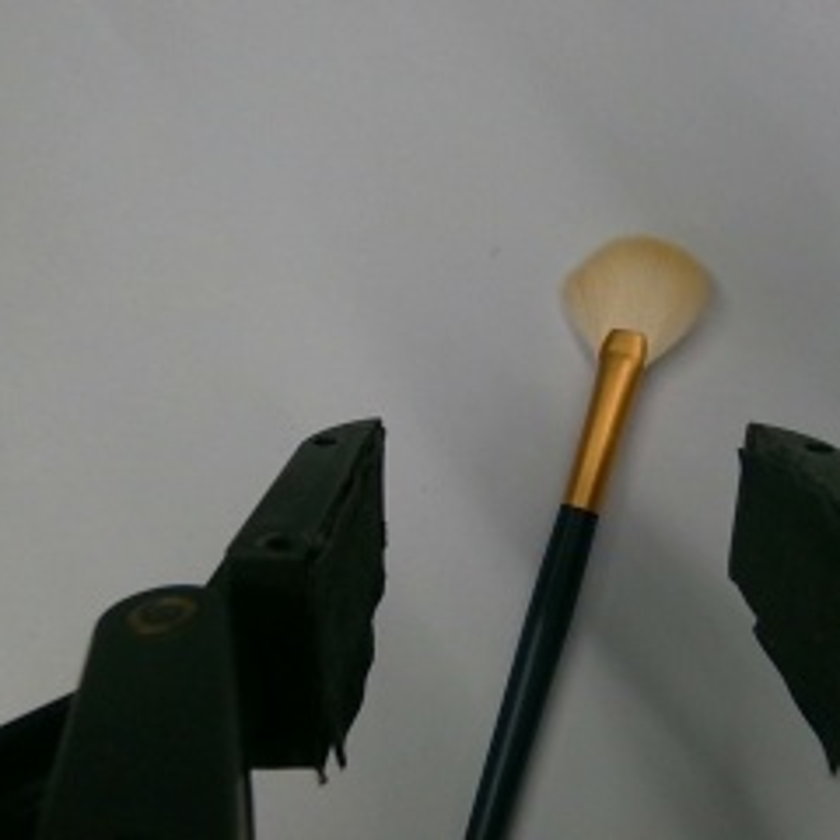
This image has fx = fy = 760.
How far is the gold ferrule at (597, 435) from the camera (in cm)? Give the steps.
Real span ≈ 3.4 cm
Opposite edges: (575, 507), (630, 333)
Apparent span = √((630 - 575)² + (507 - 333)²) = 182 px
Depth = focal length × real span / apparent span = 760 × 3.4 / 182 = 14.2 cm
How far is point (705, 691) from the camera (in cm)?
13.6
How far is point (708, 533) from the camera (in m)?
0.141
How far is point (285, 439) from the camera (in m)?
0.156
